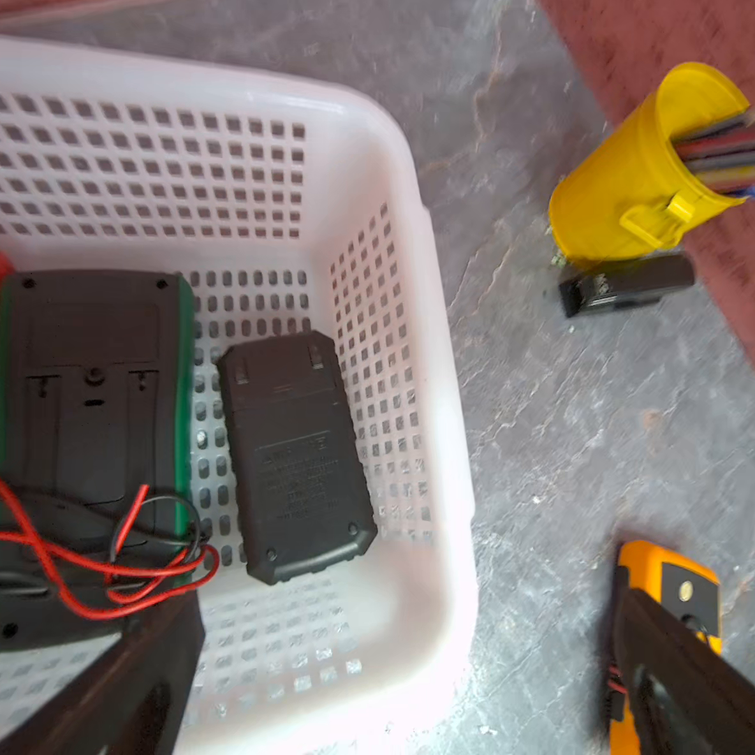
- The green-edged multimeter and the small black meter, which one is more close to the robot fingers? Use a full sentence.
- For the green-edged multimeter versus the small black meter, the item nearer the tool tip is the small black meter.
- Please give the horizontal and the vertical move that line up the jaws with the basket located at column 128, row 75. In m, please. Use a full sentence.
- Aligning the claw with the basket in the gripper's own frame takes 0.120 m left and 0.110 m up.
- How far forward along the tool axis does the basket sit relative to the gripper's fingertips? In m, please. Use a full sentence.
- The basket lies ahead of the gripper tips, along the gripper axis, by 0.158 m.
